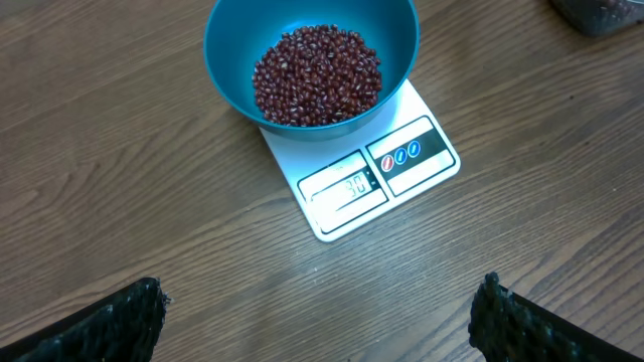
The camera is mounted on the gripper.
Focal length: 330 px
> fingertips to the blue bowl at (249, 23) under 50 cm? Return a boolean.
true
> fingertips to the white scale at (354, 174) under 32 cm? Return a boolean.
true
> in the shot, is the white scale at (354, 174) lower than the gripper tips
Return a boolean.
false
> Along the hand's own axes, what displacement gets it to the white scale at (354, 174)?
right 2.9 cm, down 5.5 cm and forward 20.4 cm
